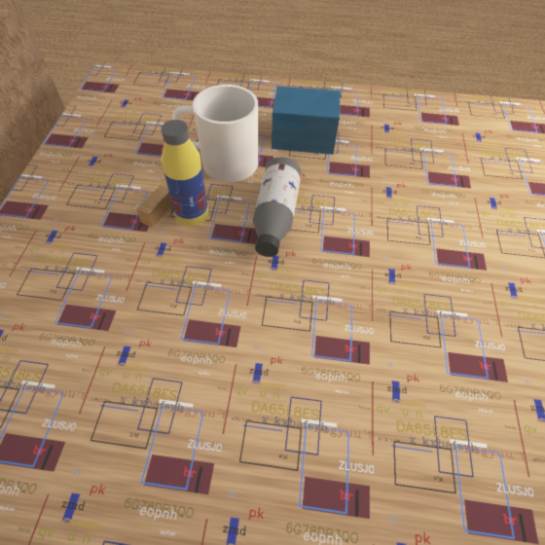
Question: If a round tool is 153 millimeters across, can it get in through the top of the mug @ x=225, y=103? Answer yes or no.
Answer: No.

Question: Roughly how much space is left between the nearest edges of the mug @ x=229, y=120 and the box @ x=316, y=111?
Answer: Roughly 28 millimeters.

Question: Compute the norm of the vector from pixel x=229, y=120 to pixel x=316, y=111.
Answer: Roughly 132 millimeters.

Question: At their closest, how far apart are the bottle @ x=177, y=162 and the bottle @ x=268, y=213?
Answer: Roughly 68 millimeters.

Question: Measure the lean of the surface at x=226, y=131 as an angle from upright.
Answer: Roughly 1°.

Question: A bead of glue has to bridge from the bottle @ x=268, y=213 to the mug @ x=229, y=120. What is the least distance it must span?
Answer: Roughly 26 millimeters.

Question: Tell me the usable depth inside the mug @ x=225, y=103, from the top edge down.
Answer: Roughly 95 millimeters.

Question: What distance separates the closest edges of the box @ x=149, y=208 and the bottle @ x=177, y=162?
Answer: Roughly 8 millimeters.

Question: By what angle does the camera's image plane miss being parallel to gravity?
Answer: Roughly 56°.

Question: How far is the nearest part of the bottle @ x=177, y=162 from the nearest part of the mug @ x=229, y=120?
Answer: Roughly 50 millimeters.

